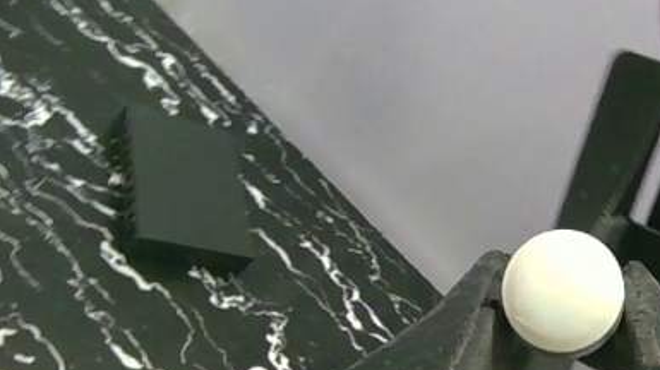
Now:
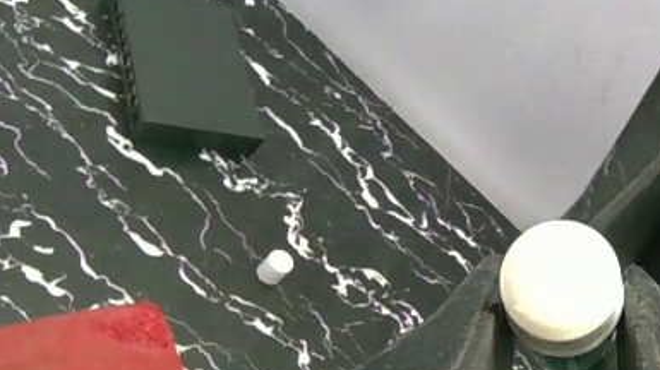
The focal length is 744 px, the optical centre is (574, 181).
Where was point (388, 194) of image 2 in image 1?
[372, 316]
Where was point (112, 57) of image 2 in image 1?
[115, 177]
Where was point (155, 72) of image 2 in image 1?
[153, 189]
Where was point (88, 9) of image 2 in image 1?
[98, 133]
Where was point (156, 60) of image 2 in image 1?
[156, 178]
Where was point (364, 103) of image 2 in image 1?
[355, 228]
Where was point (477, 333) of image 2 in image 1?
on the gripper
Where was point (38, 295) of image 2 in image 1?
out of view
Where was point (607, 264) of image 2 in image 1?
moved
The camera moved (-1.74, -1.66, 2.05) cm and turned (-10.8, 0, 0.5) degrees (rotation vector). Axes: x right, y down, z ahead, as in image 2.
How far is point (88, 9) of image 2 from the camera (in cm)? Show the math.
Match in image 1: (98, 133)
Lens distortion: too large to triangulate
Depth ≈ 61.3 cm
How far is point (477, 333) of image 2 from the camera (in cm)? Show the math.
Match in image 1: it moves with the camera, so can't triangulate
Depth ≈ 10.4 cm
